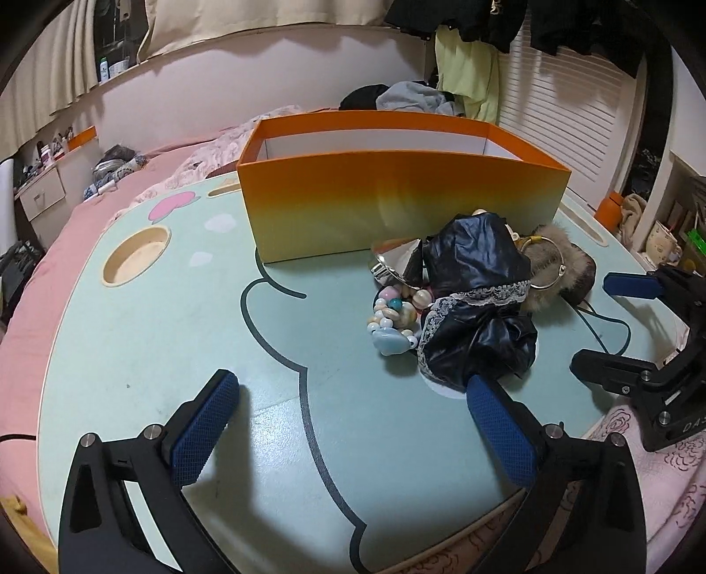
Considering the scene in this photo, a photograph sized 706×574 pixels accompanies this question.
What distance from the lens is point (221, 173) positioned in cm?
30.5

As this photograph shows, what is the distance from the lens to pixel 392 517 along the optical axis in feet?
0.25

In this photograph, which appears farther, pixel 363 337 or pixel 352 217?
pixel 352 217

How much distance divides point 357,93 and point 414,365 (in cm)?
139.6

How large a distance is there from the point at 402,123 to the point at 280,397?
251 millimetres

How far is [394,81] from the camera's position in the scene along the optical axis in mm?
1112

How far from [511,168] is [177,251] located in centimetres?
24.8

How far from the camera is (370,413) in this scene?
4.14 inches

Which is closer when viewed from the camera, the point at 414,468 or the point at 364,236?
the point at 414,468

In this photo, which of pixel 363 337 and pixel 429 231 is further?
pixel 429 231

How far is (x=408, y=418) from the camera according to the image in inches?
4.05

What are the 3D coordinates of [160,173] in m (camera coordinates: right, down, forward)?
(-0.773, -0.497, 0.815)

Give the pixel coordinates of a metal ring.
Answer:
(562,265)

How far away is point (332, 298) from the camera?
0.15 m

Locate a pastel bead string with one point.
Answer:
[392,318]

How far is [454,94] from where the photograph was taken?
0.91 metres

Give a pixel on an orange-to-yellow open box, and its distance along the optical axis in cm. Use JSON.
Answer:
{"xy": [397, 199], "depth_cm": 14.6}

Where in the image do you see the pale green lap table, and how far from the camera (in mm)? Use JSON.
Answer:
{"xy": [177, 330], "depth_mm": 131}

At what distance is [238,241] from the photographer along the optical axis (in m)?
0.18

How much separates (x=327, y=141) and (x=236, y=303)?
0.17 m

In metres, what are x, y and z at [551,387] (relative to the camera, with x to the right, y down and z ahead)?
(0.104, 0.048, 0.106)

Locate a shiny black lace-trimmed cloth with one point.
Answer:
(477, 300)
